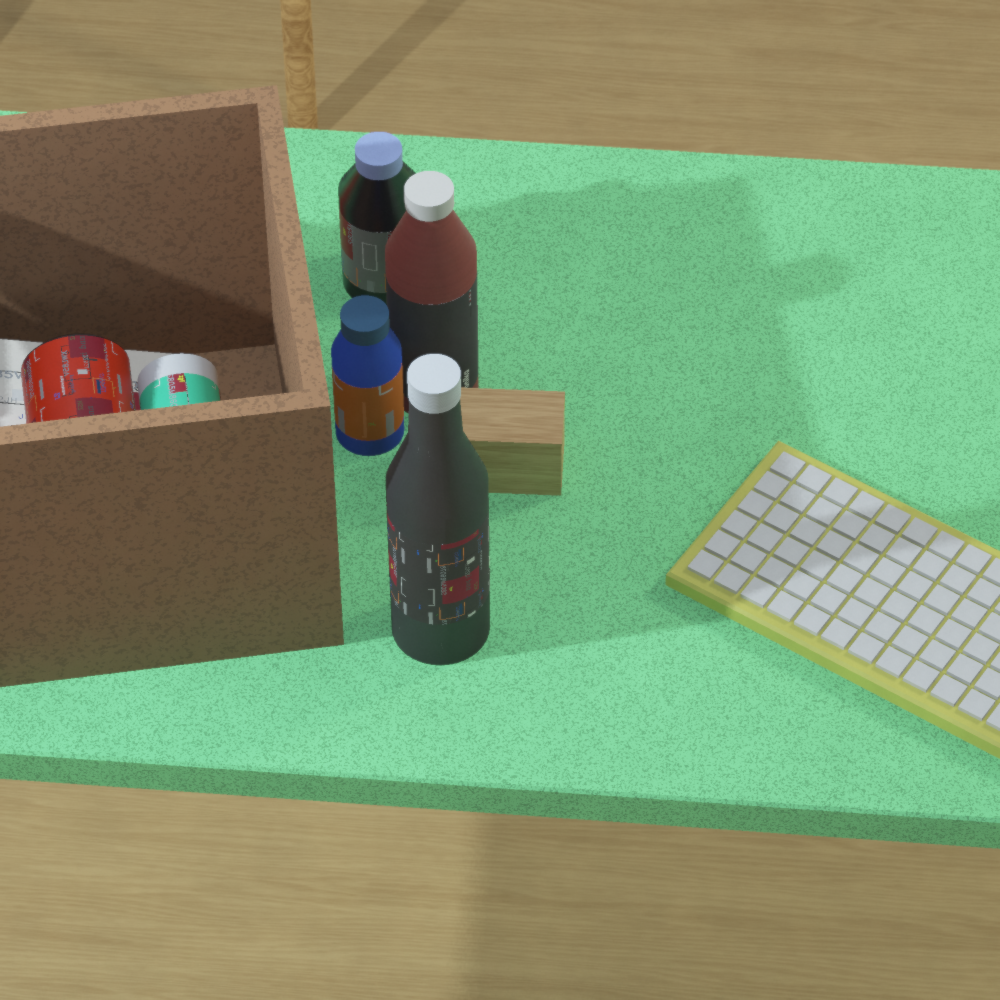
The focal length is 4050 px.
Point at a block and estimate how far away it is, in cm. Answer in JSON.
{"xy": [517, 437], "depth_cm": 249.1}
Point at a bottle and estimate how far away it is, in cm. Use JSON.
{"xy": [367, 379], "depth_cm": 249.2}
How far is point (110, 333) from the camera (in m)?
2.57
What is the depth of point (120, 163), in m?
2.46
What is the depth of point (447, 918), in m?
3.28
